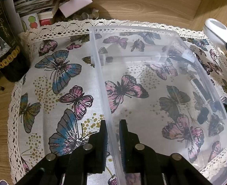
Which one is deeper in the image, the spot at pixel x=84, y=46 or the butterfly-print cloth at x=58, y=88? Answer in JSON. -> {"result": "spot at pixel x=84, y=46"}
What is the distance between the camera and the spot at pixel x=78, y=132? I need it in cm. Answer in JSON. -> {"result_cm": 15.0}
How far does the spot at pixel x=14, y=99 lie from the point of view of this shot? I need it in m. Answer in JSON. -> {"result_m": 0.166}
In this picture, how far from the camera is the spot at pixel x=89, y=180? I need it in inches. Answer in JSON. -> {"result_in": 4.7}
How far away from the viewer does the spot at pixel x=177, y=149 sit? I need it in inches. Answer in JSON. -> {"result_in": 5.9}
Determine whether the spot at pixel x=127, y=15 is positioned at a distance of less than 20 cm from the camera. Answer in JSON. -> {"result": false}
